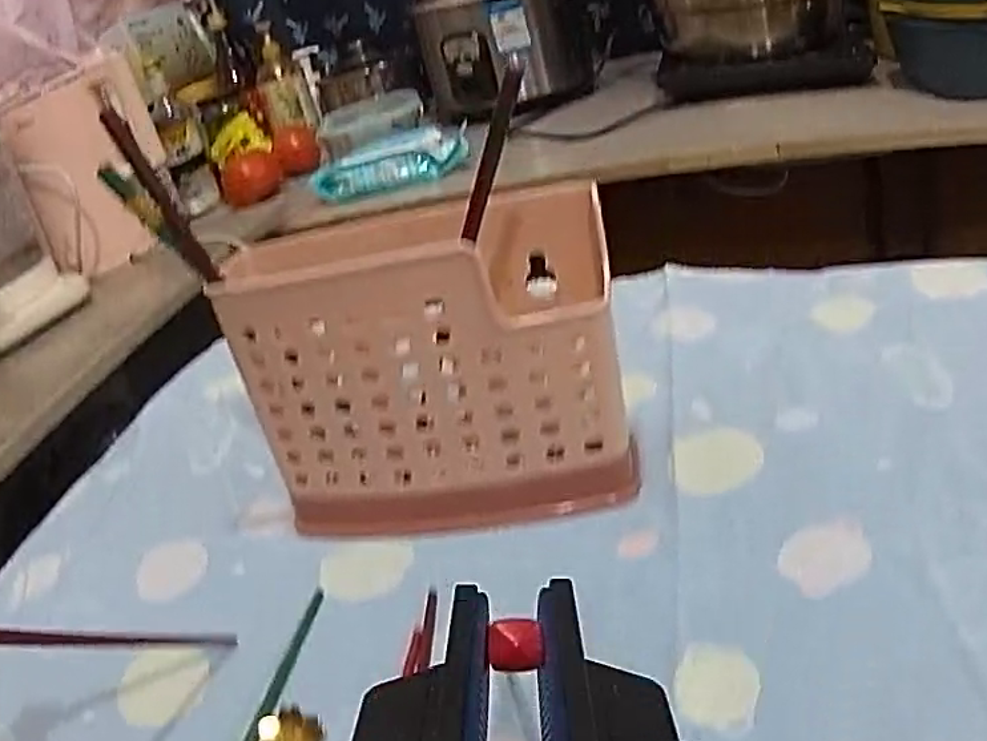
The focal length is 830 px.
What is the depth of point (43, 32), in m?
1.018
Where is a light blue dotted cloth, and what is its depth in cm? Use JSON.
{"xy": [911, 562], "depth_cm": 32.0}
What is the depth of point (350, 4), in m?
1.375
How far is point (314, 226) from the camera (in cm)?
93.8
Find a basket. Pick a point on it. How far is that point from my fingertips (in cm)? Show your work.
Where the fingertips would meet: pixel (521, 636), depth ~ 12.9 cm
Basket: pixel (431, 382), depth ~ 37.9 cm
Forward = object depth - fingertip depth = 37.9 - 12.9 = 25.0 cm
Right of the fingertips ~ -3.9 cm
Down from the fingertips ~ -4.8 cm
Total distance = sqrt(forward**2 + right**2 + down**2) = sqrt(25.0**2 + (-3.9)**2 + (-4.8)**2) = 25.8 cm
